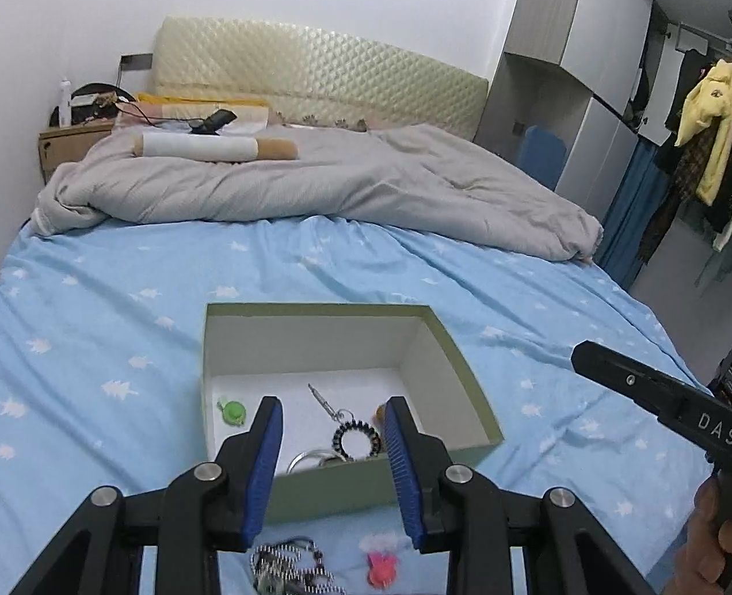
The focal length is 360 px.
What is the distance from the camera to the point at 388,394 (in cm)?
41.2

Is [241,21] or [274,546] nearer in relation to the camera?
[274,546]

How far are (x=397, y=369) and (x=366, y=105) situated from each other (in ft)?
5.092

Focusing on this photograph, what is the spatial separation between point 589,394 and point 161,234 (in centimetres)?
80.1

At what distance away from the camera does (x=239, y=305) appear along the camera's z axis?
0.311m

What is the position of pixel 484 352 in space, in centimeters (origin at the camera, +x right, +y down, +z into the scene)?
(18.7, 8.3, 52.7)

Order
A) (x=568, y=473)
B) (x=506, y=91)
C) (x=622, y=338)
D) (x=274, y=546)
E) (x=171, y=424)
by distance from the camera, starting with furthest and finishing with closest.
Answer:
1. (x=506, y=91)
2. (x=622, y=338)
3. (x=568, y=473)
4. (x=171, y=424)
5. (x=274, y=546)

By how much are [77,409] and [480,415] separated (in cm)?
40.7

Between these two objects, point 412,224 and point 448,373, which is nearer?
point 448,373

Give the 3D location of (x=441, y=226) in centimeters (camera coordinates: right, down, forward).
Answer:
(17.7, -16.5, 80.2)

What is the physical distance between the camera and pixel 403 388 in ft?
1.397

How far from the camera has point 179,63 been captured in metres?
1.164

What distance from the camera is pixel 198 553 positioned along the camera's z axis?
1.83 inches

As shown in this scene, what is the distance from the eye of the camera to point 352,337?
386 mm

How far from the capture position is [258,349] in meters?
0.352

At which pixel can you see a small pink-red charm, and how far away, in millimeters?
(382, 567), 239 millimeters

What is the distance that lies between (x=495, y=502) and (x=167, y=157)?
82.2 centimetres

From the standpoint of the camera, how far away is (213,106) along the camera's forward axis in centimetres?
116.7

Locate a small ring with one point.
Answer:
[326,401]
